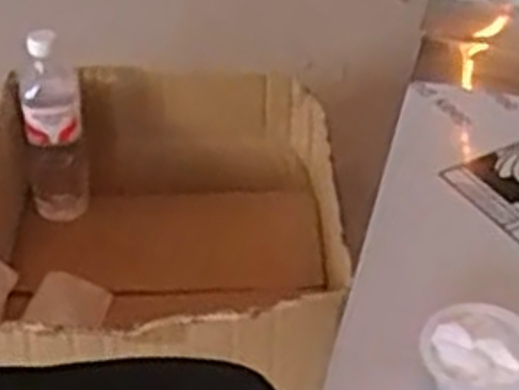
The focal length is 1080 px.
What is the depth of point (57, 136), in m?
1.179
